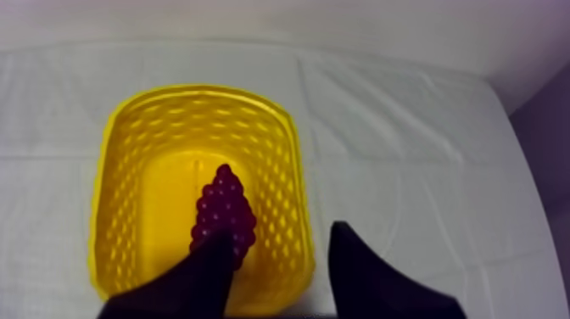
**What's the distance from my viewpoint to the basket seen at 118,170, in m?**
0.274 m.

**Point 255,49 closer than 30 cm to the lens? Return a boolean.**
False

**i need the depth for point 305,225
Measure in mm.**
271 mm.

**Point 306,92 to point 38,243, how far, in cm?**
40.1 cm.

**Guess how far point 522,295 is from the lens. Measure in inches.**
16.1 in.

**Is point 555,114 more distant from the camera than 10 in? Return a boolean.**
True

